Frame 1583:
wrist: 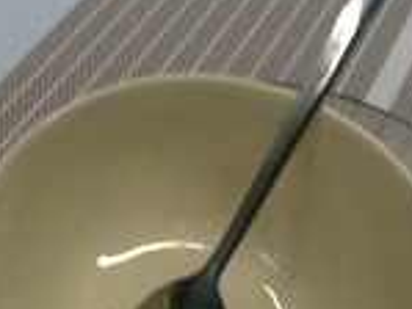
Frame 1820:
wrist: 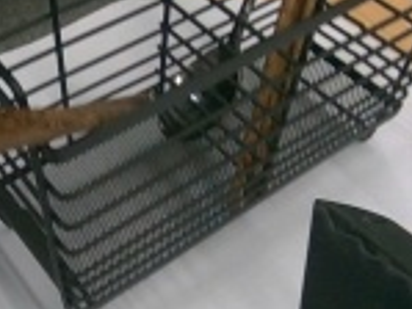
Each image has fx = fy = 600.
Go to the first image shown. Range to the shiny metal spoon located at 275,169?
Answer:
Depth: 176 millimetres.
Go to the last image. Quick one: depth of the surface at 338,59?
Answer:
Depth: 352 millimetres.
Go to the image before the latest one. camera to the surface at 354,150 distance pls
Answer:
Around 181 millimetres.
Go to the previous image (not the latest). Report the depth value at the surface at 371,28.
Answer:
Depth: 325 millimetres.
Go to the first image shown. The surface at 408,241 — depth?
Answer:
Around 168 millimetres.
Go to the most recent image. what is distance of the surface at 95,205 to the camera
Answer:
It's about 303 millimetres away.
